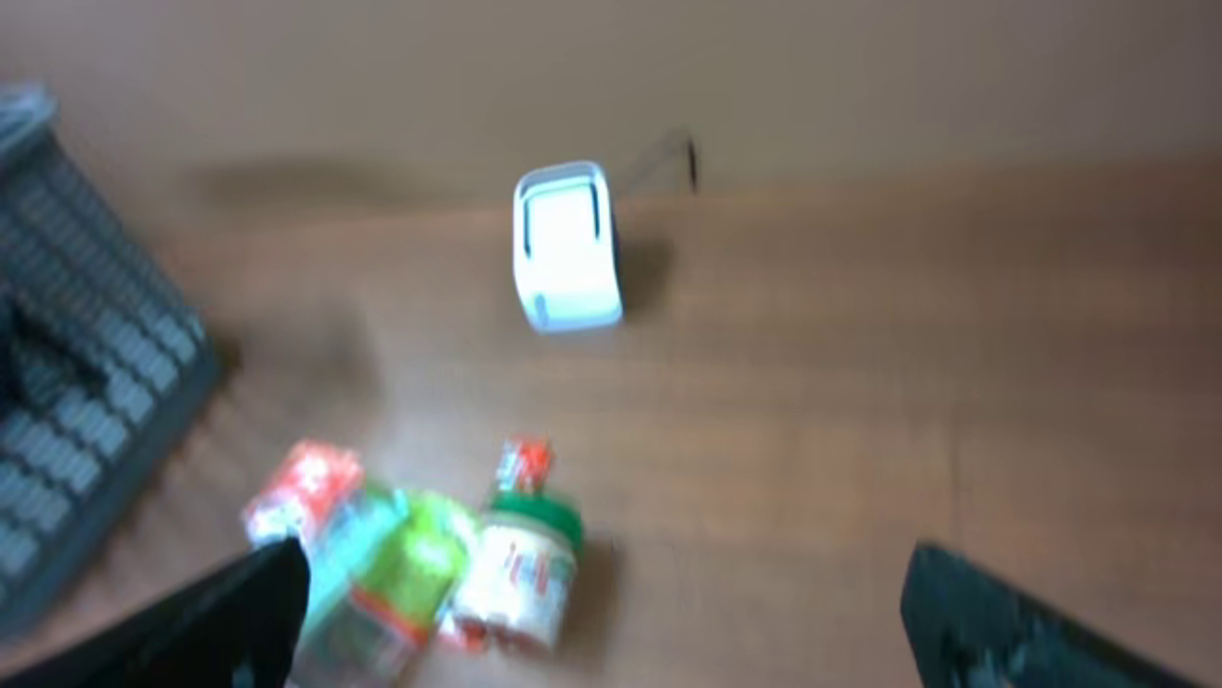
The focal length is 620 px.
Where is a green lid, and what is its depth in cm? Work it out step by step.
Pixel: (537, 507)
Edge pixels: (500, 493), (583, 532)
Size in the image = sqrt((583 - 500)^2 + (532 - 493)^2) = 92 px
Physical size ≈ 5.8 cm
Depth = focal length * physical size / size in the image = 620 * 5.8 / 92 = 39.1 cm
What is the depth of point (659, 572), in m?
0.409
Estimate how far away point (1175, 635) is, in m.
0.324
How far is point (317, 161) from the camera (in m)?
0.742
